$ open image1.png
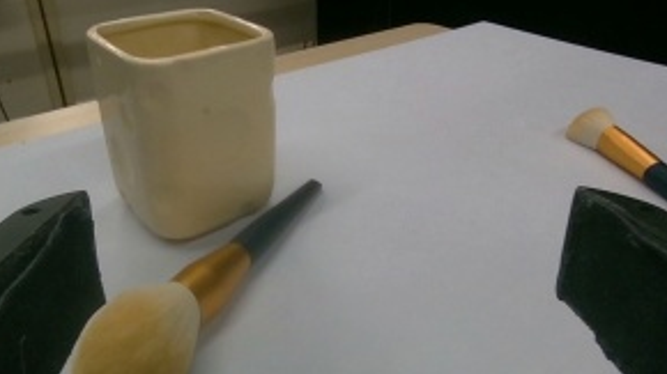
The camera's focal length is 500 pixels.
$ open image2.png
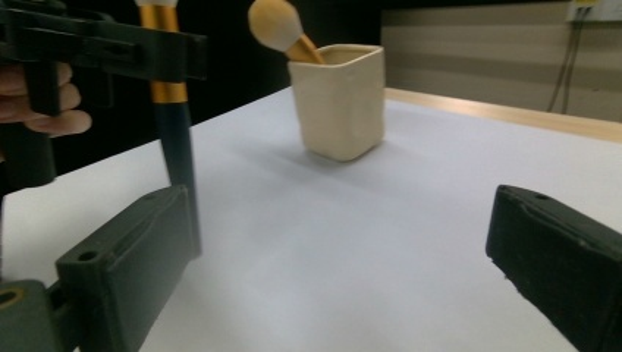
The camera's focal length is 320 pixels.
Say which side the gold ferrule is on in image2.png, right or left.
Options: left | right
left
